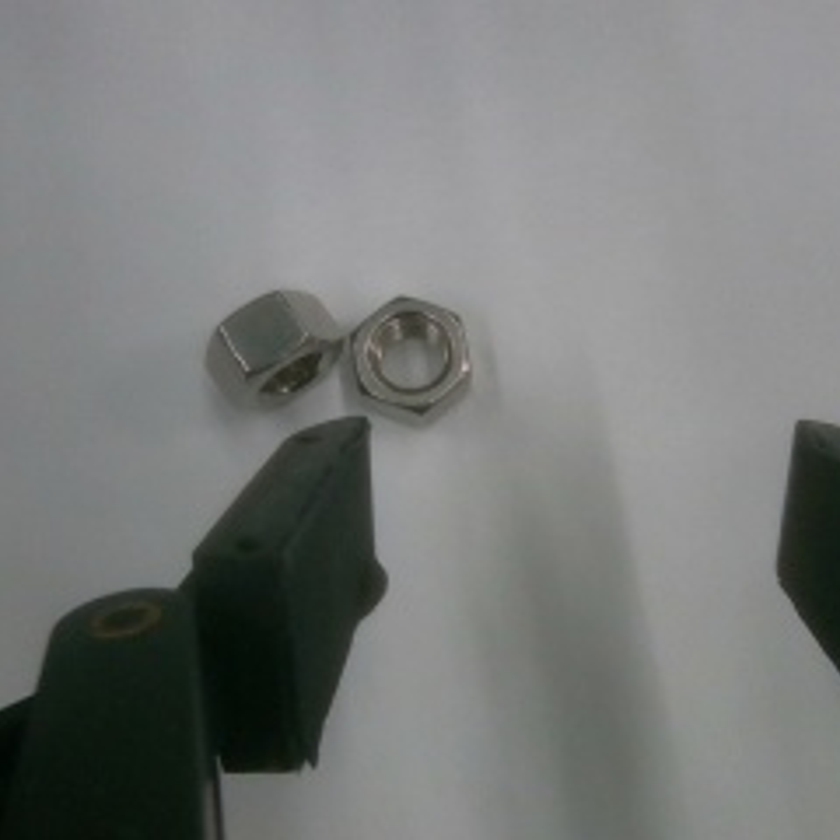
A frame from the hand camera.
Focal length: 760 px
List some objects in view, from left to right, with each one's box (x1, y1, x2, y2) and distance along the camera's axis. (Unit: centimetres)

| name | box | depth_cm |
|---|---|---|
| silver hex nut | [206, 290, 343, 406] | 12.7 |
| silver hex nut | [350, 298, 472, 424] | 13.6 |

